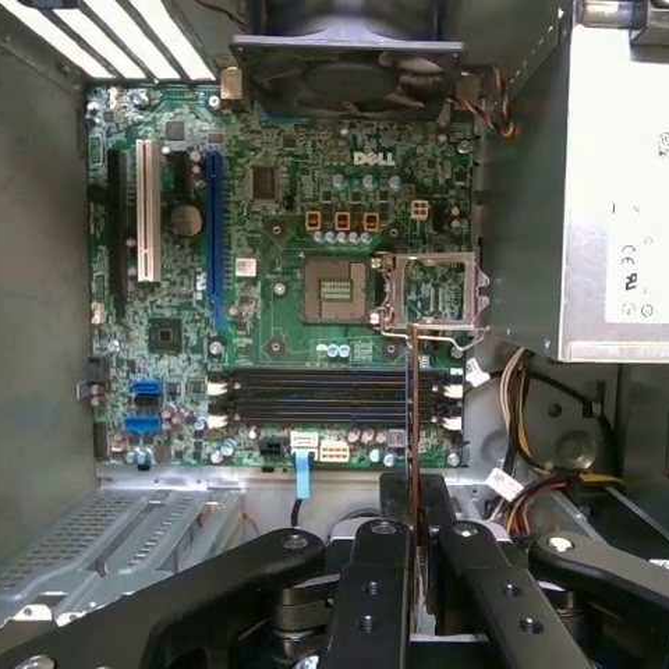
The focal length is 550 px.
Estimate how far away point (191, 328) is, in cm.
35.9
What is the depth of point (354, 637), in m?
0.08
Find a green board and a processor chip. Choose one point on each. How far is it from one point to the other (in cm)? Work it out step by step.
Green board: pixel (321, 194), depth ~ 35.2 cm
Processor chip: pixel (336, 282), depth ~ 35.7 cm
Difference in the image plane ~ 5.7 cm
Depth difference = 35.7 - 35.2 = 0.5 cm
Distance = sqrt(difference in the image plane**2 + depth difference**2) = sqrt(5.7**2 + 0.5**2) = 5.7 cm
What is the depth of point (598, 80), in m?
0.21
